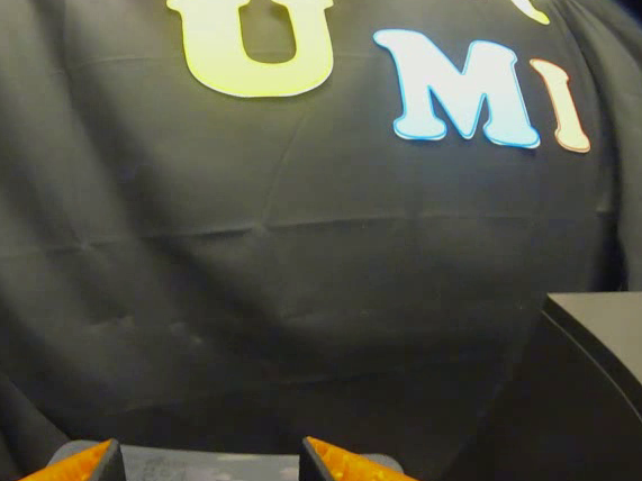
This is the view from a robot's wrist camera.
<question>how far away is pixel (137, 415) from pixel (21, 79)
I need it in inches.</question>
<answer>31.9 inches</answer>
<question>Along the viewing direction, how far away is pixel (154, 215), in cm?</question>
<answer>58.8 centimeters</answer>
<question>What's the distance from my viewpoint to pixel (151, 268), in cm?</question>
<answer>60.0 centimeters</answer>
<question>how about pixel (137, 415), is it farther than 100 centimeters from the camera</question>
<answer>no</answer>
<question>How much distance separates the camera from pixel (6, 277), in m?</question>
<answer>0.457 meters</answer>
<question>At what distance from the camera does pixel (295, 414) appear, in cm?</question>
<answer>72.8 centimeters</answer>
